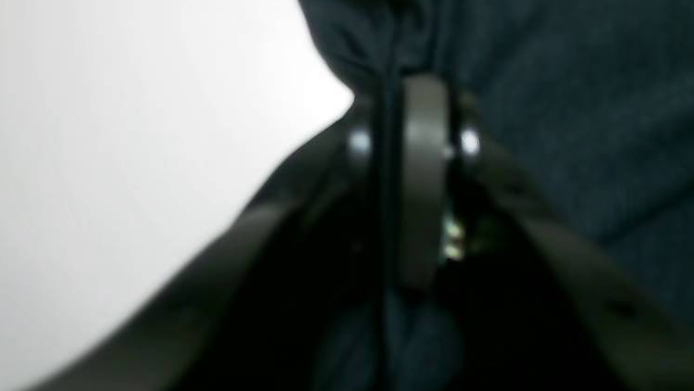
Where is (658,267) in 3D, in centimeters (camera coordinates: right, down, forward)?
(8.6, 2.0, 13.2)

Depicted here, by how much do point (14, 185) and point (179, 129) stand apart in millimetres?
51

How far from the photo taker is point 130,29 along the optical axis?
156 mm

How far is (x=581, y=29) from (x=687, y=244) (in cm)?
6.7

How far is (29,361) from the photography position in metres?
0.157

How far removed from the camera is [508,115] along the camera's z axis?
130mm

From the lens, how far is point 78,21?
0.159 m

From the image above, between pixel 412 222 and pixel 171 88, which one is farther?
pixel 171 88

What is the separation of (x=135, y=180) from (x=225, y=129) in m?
0.030

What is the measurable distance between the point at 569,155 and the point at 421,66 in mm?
47

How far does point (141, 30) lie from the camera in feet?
0.511

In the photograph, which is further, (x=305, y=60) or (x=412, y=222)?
(x=305, y=60)

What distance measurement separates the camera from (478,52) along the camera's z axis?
0.129 m

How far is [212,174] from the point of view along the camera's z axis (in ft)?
0.497

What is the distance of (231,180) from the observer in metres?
0.151

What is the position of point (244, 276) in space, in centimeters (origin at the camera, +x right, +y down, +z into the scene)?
(-1.4, 1.1, 7.2)

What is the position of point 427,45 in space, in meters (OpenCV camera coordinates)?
(0.021, -0.039, 0.126)

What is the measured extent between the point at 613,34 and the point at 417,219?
8.0 cm

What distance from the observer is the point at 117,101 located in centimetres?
15.6

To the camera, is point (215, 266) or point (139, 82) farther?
point (139, 82)

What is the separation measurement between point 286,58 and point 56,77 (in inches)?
2.74
